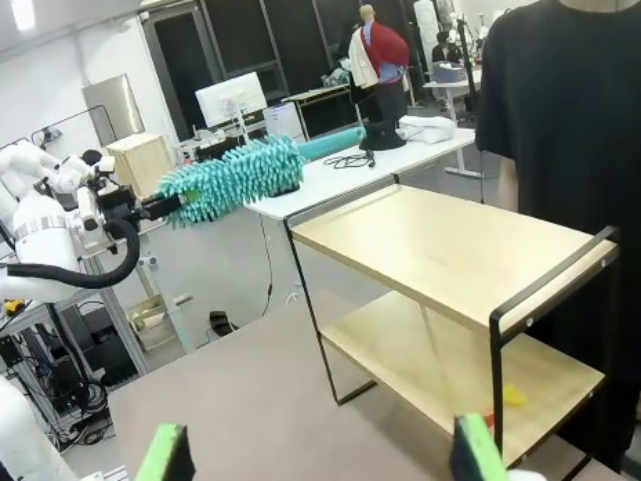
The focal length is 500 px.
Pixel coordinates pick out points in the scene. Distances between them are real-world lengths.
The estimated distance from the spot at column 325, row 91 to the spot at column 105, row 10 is 3.18 m.
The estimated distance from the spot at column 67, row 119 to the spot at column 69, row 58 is 0.77 m.
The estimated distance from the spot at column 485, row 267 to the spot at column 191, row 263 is 3.53 m.
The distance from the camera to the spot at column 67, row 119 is 5.44 m.
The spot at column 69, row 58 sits 5.33 m from the camera.
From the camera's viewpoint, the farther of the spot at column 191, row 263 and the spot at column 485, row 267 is the spot at column 191, row 263.
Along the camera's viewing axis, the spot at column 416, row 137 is 2.37 m out.
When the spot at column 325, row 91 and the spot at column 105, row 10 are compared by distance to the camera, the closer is the spot at column 105, row 10.
